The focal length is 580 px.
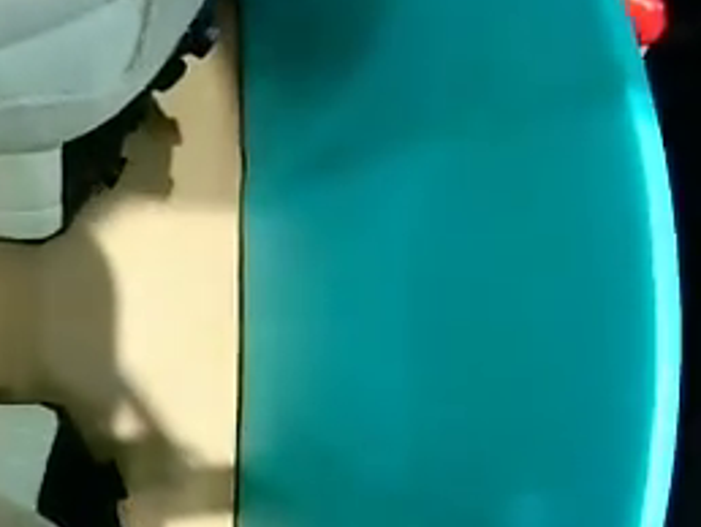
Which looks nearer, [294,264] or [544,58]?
[544,58]

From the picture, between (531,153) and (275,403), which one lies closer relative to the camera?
(531,153)

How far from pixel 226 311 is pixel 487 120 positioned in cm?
10.5

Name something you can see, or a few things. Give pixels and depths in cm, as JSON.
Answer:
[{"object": "shoebox", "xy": [457, 300], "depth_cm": 10.5}]

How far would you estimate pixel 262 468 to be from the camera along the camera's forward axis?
0.513 feet

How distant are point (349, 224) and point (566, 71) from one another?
0.065 m

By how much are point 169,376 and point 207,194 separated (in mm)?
58

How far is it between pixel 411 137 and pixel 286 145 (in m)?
0.053

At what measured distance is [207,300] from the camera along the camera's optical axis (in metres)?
0.172

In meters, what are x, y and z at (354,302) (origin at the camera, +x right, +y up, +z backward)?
(0.001, -0.009, -0.131)

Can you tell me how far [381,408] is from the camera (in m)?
0.118

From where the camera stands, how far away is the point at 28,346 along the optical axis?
0.139 m

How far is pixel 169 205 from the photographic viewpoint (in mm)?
170

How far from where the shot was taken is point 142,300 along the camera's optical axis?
0.524 ft

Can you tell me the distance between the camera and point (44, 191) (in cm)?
12.6

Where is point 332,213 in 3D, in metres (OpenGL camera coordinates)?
(-0.004, 0.012, -0.141)

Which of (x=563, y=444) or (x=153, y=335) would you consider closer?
(x=563, y=444)

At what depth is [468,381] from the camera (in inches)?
3.94
